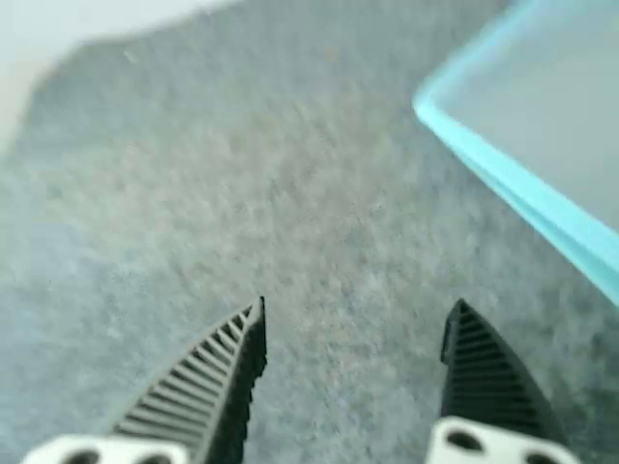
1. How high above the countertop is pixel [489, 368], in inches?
4.3in
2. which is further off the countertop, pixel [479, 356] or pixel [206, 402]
pixel [206, 402]
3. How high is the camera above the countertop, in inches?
8.2in
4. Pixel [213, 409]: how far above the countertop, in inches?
5.2in
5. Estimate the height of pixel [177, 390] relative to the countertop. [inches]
5.2in
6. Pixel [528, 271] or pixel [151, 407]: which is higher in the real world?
pixel [151, 407]
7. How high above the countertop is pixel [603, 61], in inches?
0.6in
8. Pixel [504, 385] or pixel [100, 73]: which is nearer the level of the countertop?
pixel [100, 73]
